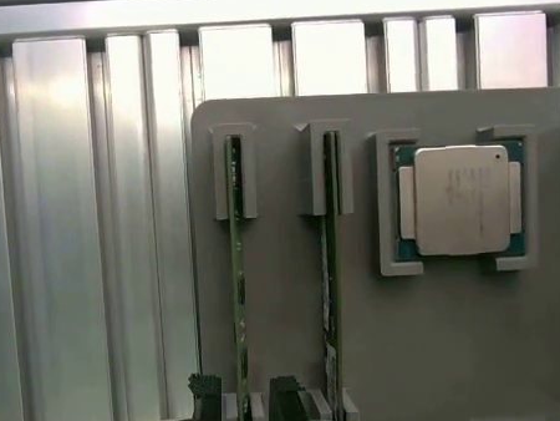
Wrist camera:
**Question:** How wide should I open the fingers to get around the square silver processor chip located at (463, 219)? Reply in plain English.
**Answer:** Approximately 3.8 cm.

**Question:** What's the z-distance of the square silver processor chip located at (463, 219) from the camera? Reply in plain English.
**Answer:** Maybe 19.3 cm.

